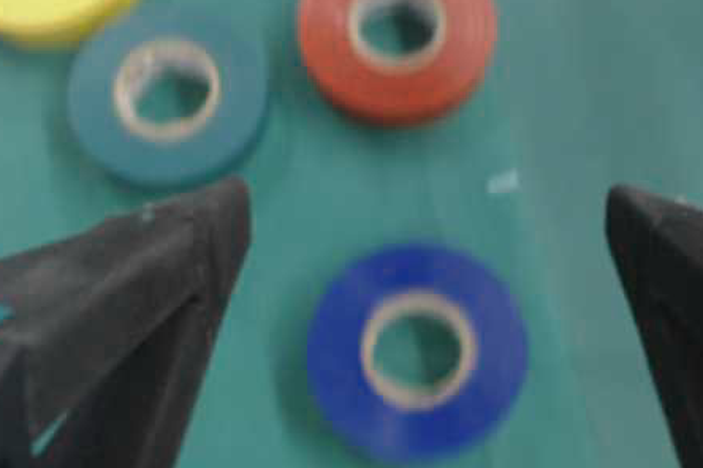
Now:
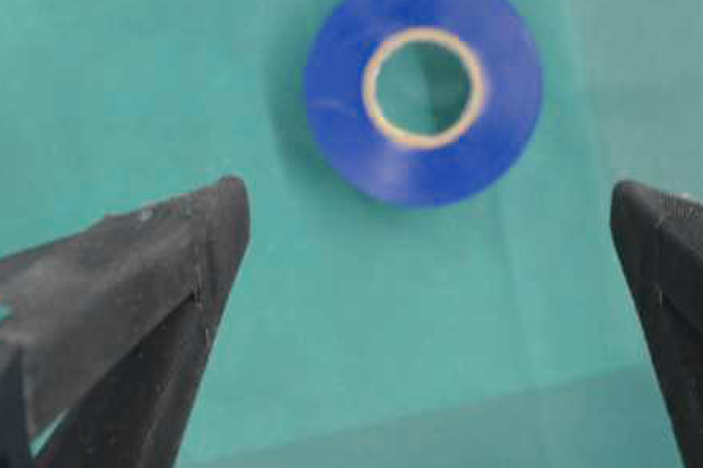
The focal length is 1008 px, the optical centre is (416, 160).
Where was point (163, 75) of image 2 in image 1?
hidden
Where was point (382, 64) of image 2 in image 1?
[378, 331]
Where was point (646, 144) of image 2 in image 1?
[629, 411]
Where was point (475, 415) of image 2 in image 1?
out of view
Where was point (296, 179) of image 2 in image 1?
[296, 445]
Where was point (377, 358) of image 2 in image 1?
out of view
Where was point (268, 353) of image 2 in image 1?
out of view
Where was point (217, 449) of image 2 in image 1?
out of view
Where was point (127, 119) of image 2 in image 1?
hidden
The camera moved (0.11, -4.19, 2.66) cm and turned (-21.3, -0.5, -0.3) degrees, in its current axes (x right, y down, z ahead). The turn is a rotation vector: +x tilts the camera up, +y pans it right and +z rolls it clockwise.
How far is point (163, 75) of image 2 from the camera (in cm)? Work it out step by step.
Match in image 1: hidden, so can't triangulate
Depth ≈ 33.5 cm
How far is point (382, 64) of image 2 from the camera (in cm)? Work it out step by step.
Match in image 1: (378, 331)
Lens distortion: small
With the camera's turn undone = (378, 331) rotated by (21.3, 0.5, 0.3) degrees = (387, -48)
Shift in y = -48 − 64 = -112 px
Pixels from centre = -48 − 160 = -208 px
Depth = (focal length × move down − pixels from centre × move ahead) ÷ shift = (1008 × (-4.19) − (-208) × 2.66) ÷ (-112) = (-4223.52 − (-553.28)) ÷ (-112) = -3670.24 ÷ (-112) = 32.8 cm
